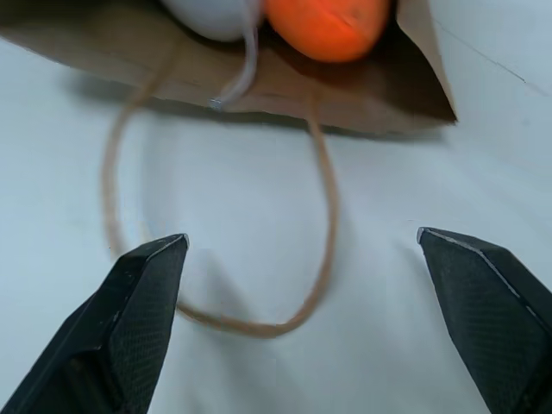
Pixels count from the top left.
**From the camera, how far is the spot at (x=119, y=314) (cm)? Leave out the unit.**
6.1

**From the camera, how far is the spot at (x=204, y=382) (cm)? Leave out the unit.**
10.7

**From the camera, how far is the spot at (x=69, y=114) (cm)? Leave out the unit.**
15.8

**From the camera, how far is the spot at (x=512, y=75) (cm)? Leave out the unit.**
19.5

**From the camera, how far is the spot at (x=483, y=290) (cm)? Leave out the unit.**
7.2

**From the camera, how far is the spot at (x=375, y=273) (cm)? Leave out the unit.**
12.7

